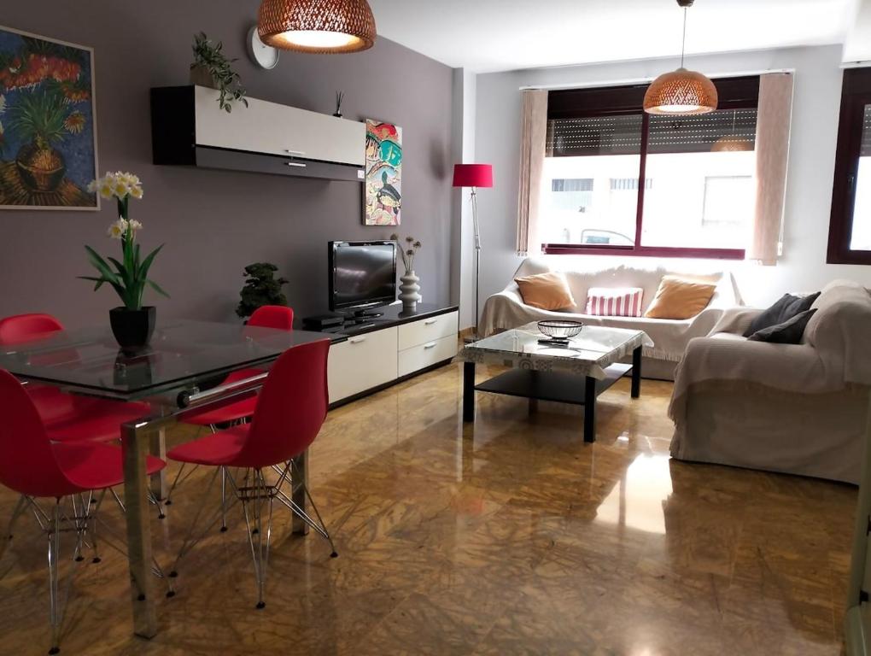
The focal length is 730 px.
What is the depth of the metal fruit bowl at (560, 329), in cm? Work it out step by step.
Edges: (537, 326), (583, 326)
Physical span ≈ 30.1 cm
Span in the image = 583 − 537 = 46 px
Distance = focal length × physical span / span in the image = 730 × 30.1 / 46 = 477.7 cm
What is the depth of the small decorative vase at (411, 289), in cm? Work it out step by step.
Edges: (409, 270), (410, 313)
Physical span ≈ 34.9 cm
Span in the image = √((410 − 409)² + (313 − 270)²) = 43 px
Distance = focal length × physical span / span in the image = 730 × 34.9 / 43 = 592.5 cm
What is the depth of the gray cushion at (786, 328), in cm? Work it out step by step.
Edges: (748, 339), (816, 311)
Physical span ≈ 37.8 cm
Span in the image = √((816 − 748)² + (339 − 311)²) = 74 px
Distance = focal length × physical span / span in the image = 730 × 37.8 / 74 = 372.9 cm
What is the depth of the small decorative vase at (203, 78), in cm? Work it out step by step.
Edges: (189, 76), (215, 81)
Physical span ≈ 14.3 cm
Span in the image = √((215 − 189)² + (81 − 76)²) = 26 px
Distance = focal length × physical span / span in the image = 730 × 14.3 / 26 = 401.5 cm
